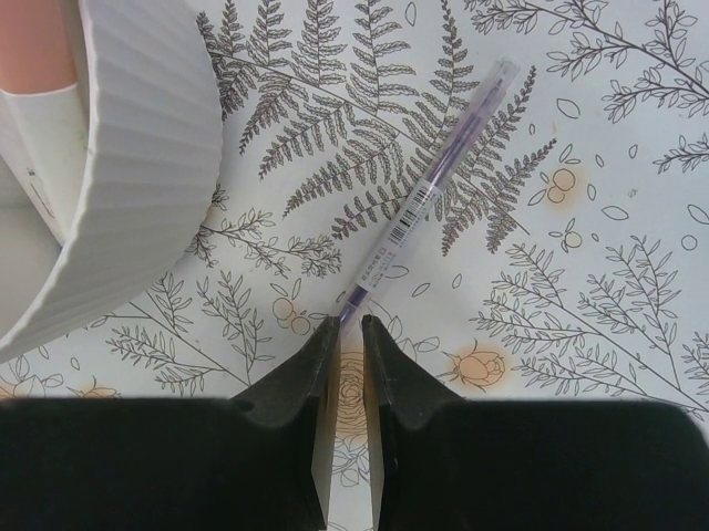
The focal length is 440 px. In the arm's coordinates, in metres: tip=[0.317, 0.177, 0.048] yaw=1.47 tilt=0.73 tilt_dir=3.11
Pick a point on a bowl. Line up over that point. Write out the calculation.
Bowl: pixel (144, 166)
Spot straight below the gripper: (355, 308)
Offset right in the image ≈ -0.045 m
Offset up in the image ≈ 0.050 m
Image right, in the arm's axes = (cos(yaw), sin(yaw)) = (cos(1.47), sin(1.47)) = (0.101, 0.995)
Image up, in the arm's axes = (-sin(yaw), cos(yaw)) = (-0.995, 0.101)
Move = offset right · image right + offset up · image up = -0.045 · (0.101, 0.995) + 0.050 · (-0.995, 0.101) = (-0.054, -0.040) m
Target = tip + move = (0.317, 0.177) + (-0.054, -0.040) = (0.263, 0.137) m
Length of the move = √((-0.054)² + (-0.040)²) = 0.067 m
Lined up before the move (within 0.02 m)? 0.067 ≥ 0.02, so no
